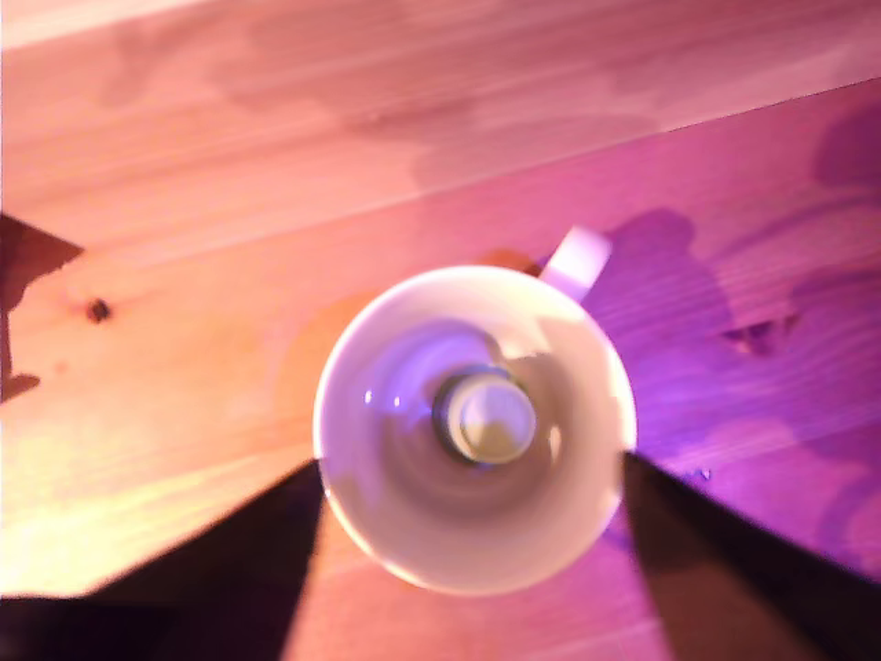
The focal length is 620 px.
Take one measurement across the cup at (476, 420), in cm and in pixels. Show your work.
True size ≈ 7.9 cm
Endpoints: (439, 270), (518, 588)
Size in the image = √((518 - 439)² + (588 - 270)²) = 328 px
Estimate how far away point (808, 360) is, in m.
0.23
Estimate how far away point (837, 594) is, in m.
0.07
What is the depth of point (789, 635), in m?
0.07
